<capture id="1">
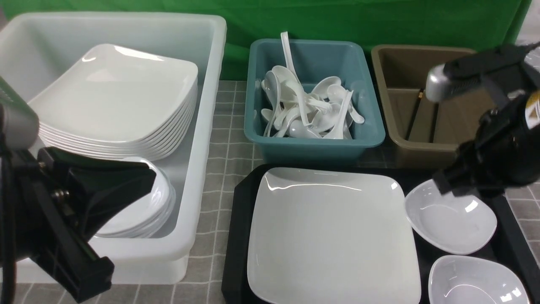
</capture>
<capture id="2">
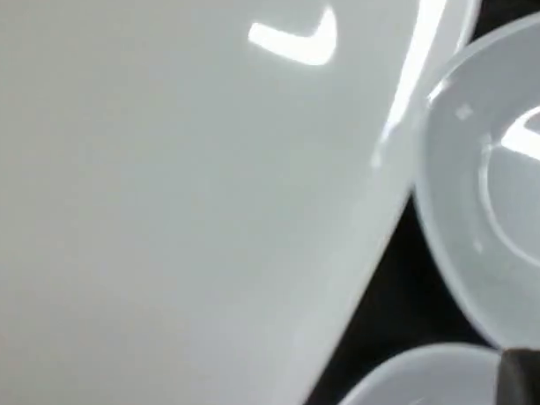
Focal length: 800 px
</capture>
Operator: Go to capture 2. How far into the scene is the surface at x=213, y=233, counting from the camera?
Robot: 29 cm
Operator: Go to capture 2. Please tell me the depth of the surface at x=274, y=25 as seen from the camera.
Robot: 29 cm
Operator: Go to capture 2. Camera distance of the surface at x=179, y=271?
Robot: 29 cm
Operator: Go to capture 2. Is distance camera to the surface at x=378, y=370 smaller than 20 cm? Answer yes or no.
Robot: No
